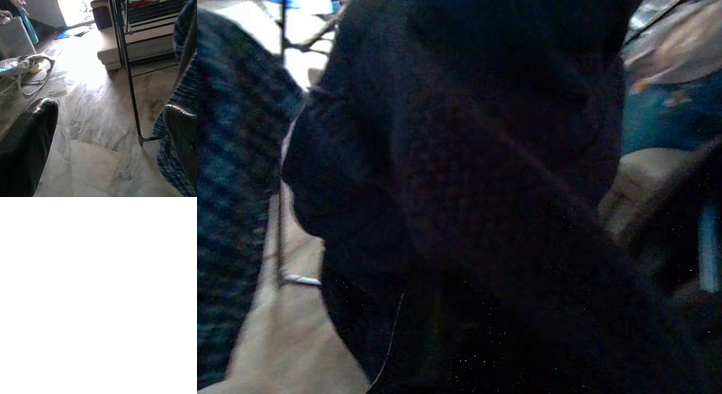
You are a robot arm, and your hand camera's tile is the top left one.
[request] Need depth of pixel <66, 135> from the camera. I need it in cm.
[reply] 94.3
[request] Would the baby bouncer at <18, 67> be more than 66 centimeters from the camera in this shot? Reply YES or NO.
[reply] YES
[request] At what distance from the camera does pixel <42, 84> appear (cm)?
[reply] 142.0
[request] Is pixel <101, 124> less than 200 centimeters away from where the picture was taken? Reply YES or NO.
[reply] YES
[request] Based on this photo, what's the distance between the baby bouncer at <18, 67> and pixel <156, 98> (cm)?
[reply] 100.5
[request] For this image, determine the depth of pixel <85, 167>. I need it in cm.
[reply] 77.8
